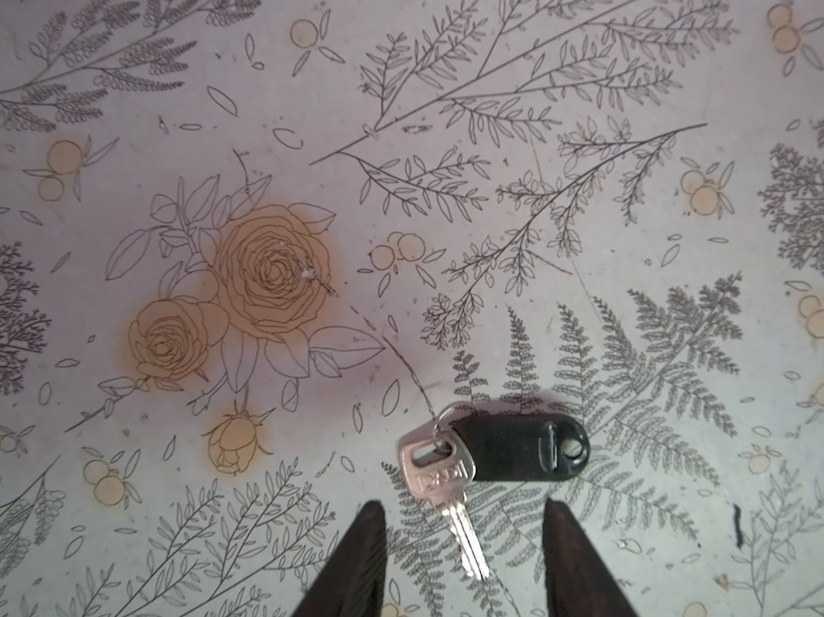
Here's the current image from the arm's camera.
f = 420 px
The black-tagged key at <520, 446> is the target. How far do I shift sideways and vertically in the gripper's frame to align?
1.9 cm to the right, then 2.2 cm down.
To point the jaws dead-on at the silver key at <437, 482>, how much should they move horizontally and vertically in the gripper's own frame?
0.9 cm to the left, then 3.5 cm down.
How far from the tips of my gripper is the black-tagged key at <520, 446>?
5.2 cm.
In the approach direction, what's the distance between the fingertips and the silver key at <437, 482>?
4.0 cm.
